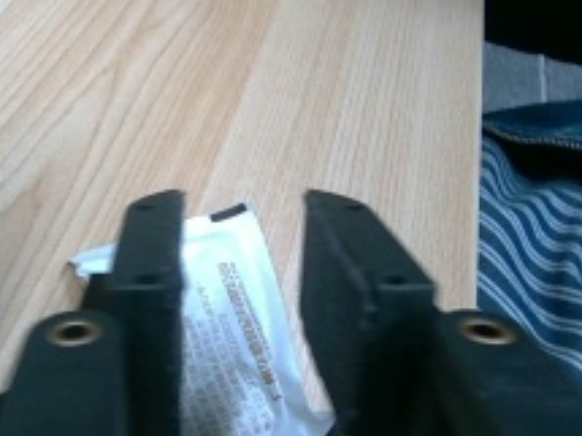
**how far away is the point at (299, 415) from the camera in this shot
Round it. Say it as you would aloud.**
Thirteen centimetres.

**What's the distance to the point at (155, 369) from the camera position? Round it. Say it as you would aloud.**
Eight centimetres.

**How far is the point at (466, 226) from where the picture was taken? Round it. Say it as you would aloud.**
Nineteen centimetres.

